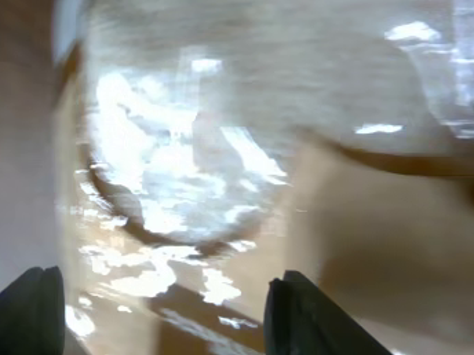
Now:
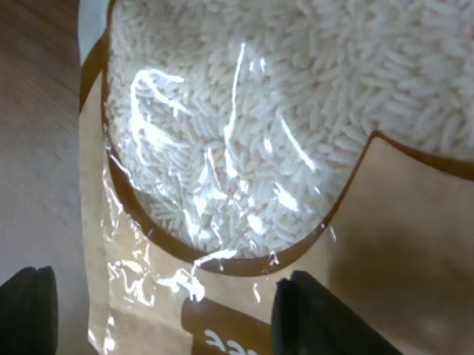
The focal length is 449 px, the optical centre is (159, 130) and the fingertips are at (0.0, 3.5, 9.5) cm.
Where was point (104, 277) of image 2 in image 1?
[78, 262]
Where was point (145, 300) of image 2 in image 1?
[111, 282]
